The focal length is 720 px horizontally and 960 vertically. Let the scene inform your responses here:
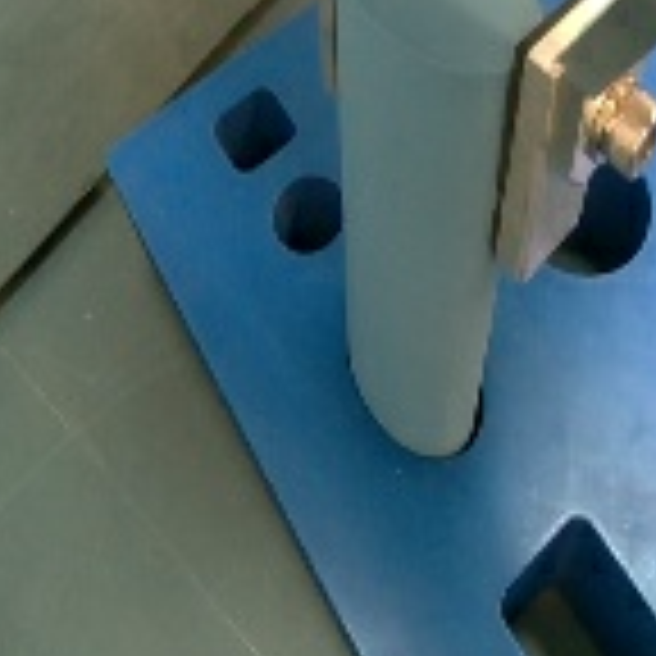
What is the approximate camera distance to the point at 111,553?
24.2 centimetres

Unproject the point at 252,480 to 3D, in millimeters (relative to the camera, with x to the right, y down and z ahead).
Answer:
(-25, 38, 245)

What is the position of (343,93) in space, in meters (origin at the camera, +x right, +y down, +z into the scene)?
(0.003, -0.032, 0.127)

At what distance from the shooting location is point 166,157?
0.24 meters

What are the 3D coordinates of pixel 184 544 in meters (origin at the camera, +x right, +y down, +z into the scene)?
(-0.046, 0.052, 0.239)

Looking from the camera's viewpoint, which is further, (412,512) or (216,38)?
(216,38)

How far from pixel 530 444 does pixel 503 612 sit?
33 mm

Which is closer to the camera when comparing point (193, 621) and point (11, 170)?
point (193, 621)

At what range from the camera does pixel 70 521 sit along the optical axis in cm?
24.7

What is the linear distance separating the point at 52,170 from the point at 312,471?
16.1cm

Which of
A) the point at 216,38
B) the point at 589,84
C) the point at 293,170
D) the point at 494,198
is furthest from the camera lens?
the point at 216,38

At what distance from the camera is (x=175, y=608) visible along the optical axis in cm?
23.2

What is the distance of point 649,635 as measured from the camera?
17.3 cm

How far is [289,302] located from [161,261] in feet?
0.14

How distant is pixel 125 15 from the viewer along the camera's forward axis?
29.7 centimetres

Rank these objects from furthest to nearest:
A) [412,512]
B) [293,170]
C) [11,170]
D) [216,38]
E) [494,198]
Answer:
[216,38], [11,170], [293,170], [412,512], [494,198]

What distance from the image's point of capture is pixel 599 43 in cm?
9.9

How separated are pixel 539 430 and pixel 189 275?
0.11 meters

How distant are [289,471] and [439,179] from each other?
0.295 feet

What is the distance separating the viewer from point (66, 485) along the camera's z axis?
0.25 meters

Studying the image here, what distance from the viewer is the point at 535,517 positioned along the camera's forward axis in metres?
0.18

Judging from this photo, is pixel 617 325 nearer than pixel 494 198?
No

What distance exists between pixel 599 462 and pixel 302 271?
9.3 cm
